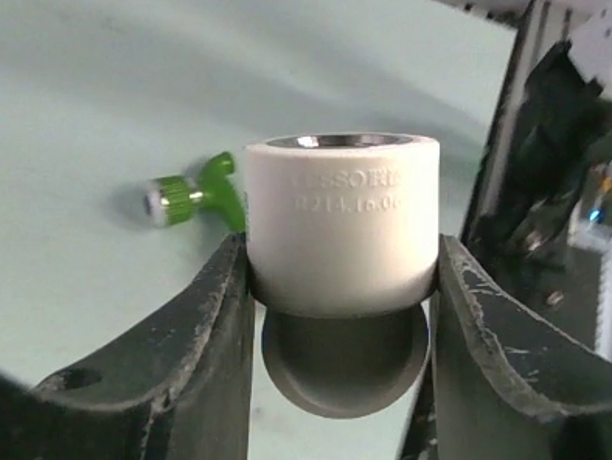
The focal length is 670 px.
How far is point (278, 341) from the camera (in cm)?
12.3
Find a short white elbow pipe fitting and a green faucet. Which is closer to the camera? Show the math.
Short white elbow pipe fitting: at (342, 195), depth: about 11.2 cm
Green faucet: at (177, 196), depth: about 51.7 cm
Compare the depths: 11.2 < 51.7
Answer: short white elbow pipe fitting
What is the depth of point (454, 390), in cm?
9.9
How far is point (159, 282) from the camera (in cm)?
50.5
